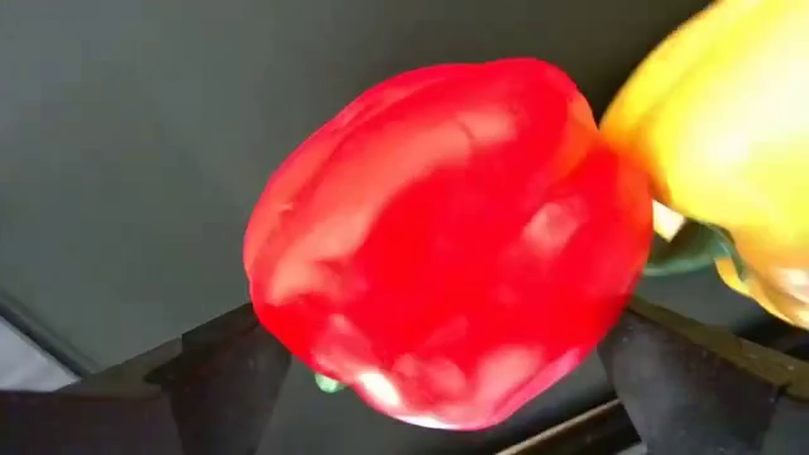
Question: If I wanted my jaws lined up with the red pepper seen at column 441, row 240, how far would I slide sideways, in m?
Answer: 0.004m to the left.

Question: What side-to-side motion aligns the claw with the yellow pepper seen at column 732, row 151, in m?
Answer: 0.055m to the right.

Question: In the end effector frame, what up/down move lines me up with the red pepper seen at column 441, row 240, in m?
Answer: 0.030m up.

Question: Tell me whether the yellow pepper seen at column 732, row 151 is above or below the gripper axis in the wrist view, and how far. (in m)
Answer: 0.043m up.

